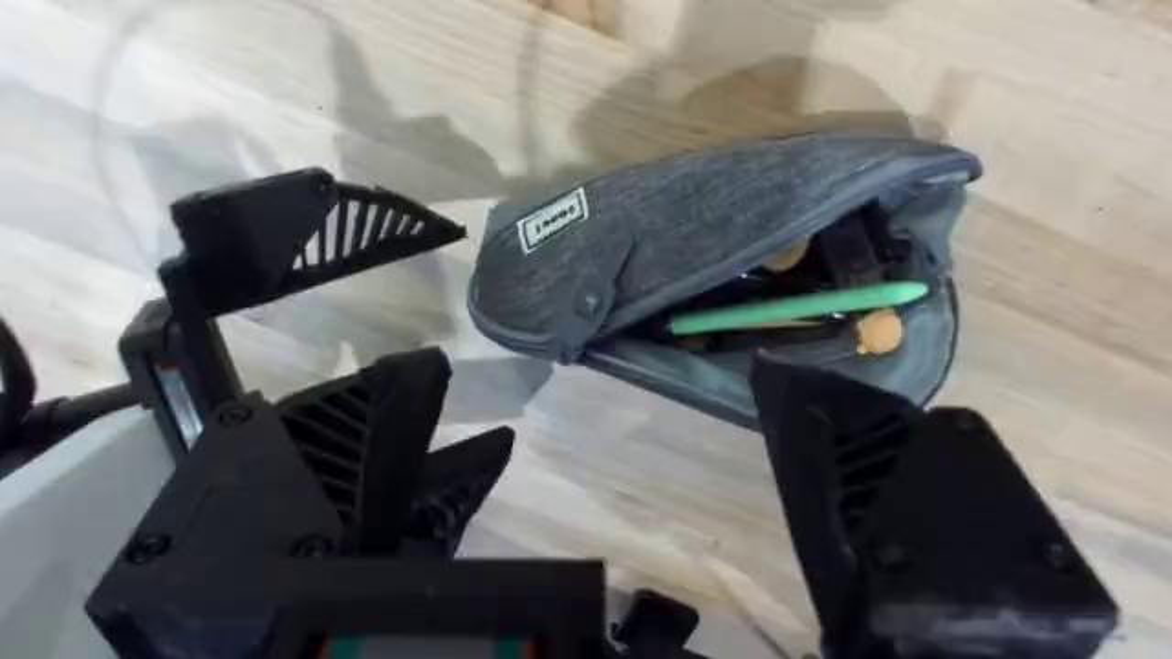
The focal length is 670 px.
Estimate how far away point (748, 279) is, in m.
0.316
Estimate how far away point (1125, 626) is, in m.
0.422
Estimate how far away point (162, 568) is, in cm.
10.5
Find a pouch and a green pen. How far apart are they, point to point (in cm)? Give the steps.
Pouch: pixel (599, 257), depth ≈ 28.3 cm
Green pen: pixel (865, 299), depth ≈ 29.5 cm
Offset in the image plane ≈ 11.8 cm
Depth offset = 29.5 − 28.3 = 1.2 cm
Total distance = √(offset in the image plane² + depth offset²) = √(11.8² + 1.2²) = 11.9 cm
